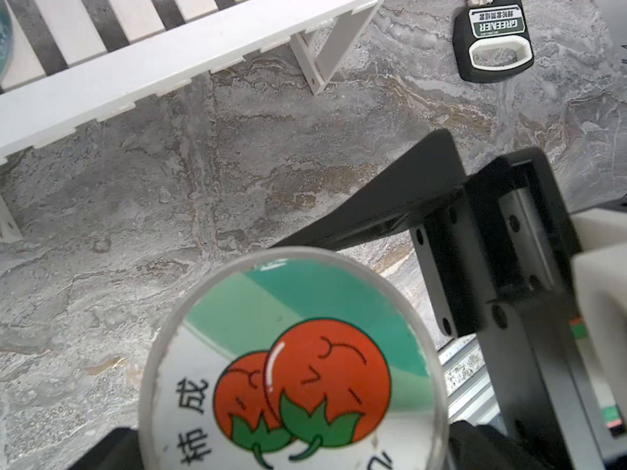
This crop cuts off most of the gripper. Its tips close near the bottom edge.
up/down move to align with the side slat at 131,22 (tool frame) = up: 103 millimeters
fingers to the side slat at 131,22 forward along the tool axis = 147 millimeters
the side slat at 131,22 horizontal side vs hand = left
